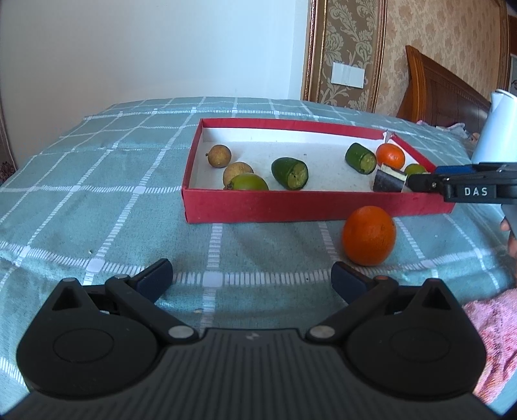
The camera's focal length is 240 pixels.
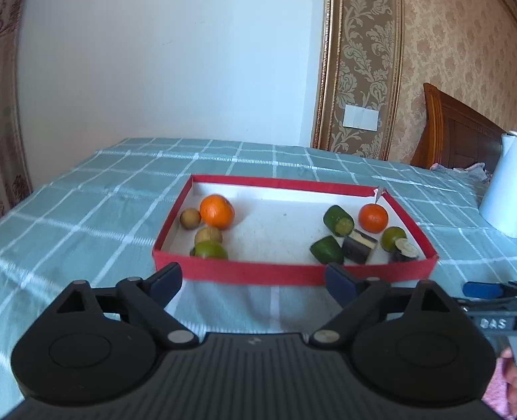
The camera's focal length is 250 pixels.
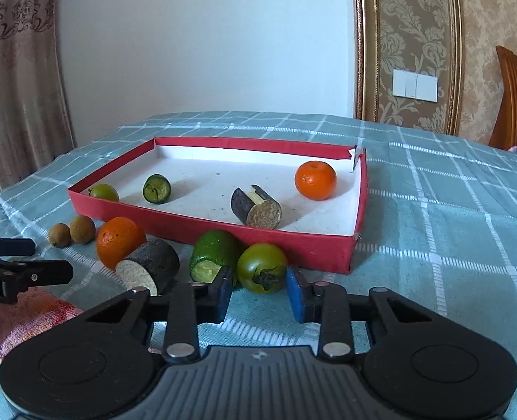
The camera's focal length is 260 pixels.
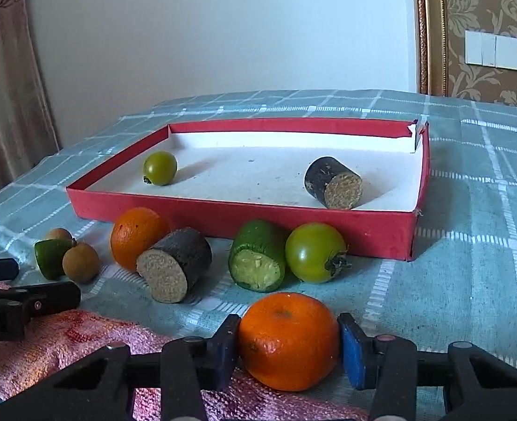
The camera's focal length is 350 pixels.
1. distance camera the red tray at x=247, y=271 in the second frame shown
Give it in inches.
8.4
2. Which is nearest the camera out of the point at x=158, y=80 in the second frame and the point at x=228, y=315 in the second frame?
point at x=228, y=315 in the second frame
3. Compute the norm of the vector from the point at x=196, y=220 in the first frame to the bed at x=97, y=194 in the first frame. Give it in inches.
4.9
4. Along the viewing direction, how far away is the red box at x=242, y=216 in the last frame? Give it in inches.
8.8
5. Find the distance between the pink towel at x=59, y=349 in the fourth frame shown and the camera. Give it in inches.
5.7
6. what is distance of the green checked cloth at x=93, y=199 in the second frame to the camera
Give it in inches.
13.1
